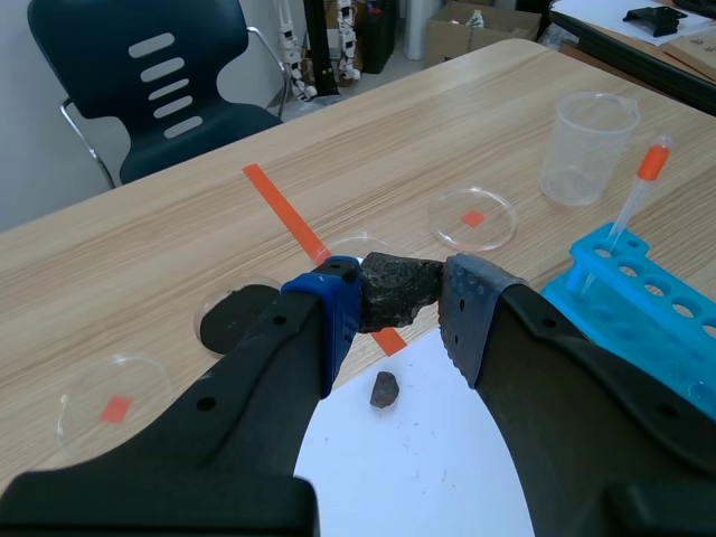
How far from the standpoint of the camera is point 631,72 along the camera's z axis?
98.1cm

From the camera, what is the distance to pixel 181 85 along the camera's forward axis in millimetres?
1112

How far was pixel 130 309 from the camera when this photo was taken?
1.370 feet

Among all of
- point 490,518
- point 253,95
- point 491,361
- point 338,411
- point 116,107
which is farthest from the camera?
point 253,95

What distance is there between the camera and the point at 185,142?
3.804ft

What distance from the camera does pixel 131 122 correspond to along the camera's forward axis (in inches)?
42.21

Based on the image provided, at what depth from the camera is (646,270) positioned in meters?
0.320

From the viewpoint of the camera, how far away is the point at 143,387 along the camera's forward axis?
1.193ft

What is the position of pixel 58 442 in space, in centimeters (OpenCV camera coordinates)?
(-23.5, 12.9, 33.7)

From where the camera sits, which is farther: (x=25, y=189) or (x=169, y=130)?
(x=169, y=130)

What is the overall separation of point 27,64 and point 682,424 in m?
1.222

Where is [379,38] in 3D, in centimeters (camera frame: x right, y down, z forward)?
(8.4, -111.8, 205.1)

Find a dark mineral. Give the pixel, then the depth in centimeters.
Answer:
(386,299), 14.1 centimeters

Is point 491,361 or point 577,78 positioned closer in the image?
point 491,361

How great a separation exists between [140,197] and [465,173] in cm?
39.1

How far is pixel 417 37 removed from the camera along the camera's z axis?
2.153 m

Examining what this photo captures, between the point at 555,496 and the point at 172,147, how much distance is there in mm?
1247

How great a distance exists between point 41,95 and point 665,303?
1186mm
